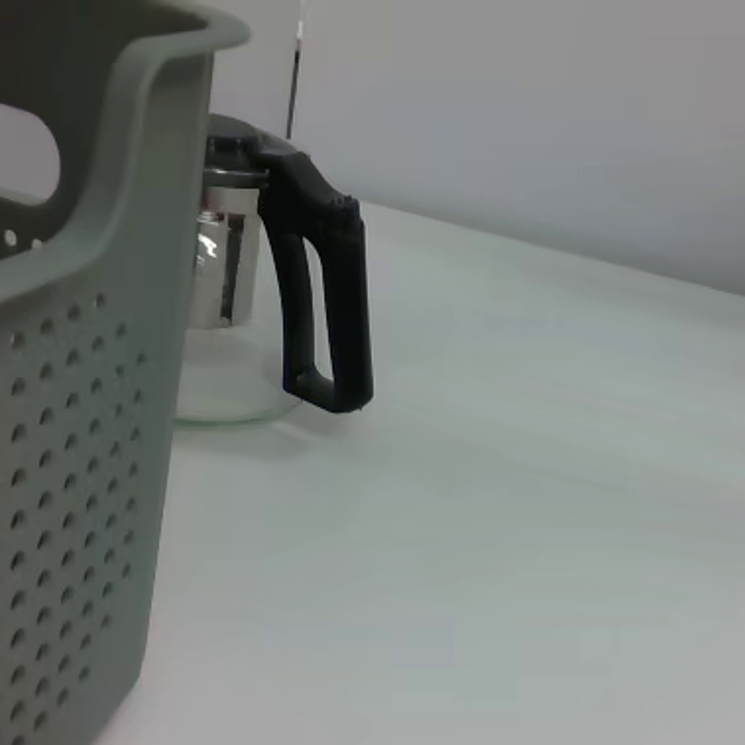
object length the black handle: 10.9 cm
